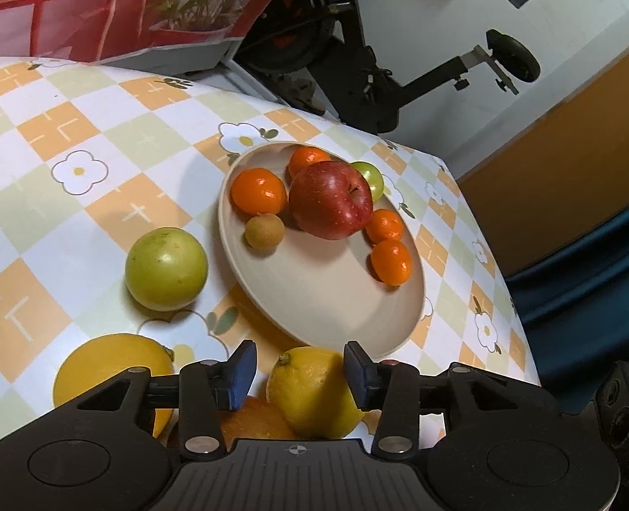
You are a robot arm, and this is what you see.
Please report the distance between the lens and the point at (395, 114).
Answer: 1.093 metres.
Verify: the point at (351, 271) has smaller depth from the camera than the point at (448, 281). Return a boolean.
Answer: True
So how far away from us is the point at (265, 294) in this picture?
Answer: 0.221 metres.
Checking: how far is the point at (351, 271) from the point at (328, 367)?
Answer: 0.135 metres.
Is the point at (328, 367) nearer than 0.4 metres to the camera or not? Return a boolean.
Answer: True
Now find how far the point at (460, 43) is from the point at (448, 281).
Answer: 1.164 metres.
The point at (460, 43) further away than the point at (190, 449)? Return a boolean.
Answer: True
